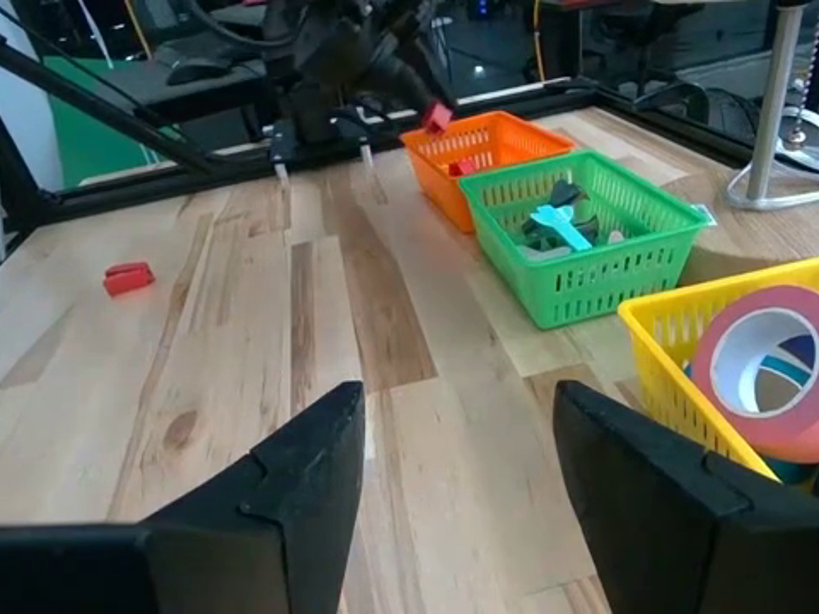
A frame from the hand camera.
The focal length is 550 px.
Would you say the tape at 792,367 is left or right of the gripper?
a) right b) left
a)
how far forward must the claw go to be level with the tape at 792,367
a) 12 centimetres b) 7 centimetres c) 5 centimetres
a)
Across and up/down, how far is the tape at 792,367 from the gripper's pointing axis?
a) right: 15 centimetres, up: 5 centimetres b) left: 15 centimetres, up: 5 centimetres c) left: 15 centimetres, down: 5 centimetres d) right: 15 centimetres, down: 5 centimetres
d)
